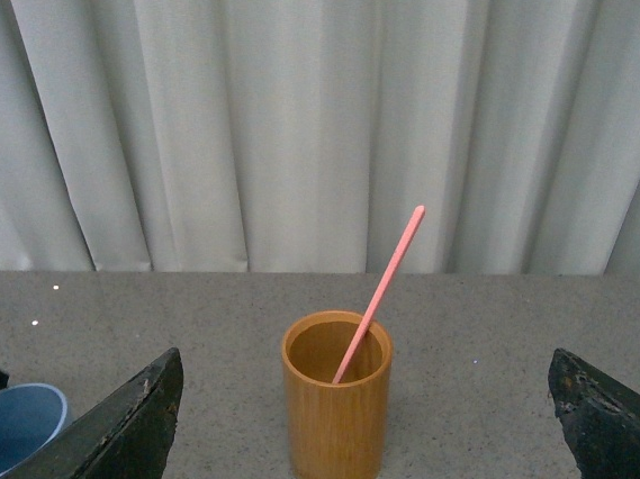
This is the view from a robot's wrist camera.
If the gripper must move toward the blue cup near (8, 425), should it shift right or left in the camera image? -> left
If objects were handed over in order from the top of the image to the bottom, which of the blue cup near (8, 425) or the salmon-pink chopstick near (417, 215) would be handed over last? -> the blue cup
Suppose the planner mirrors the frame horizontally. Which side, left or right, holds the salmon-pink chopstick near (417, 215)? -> left
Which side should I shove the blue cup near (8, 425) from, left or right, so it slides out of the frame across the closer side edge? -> right
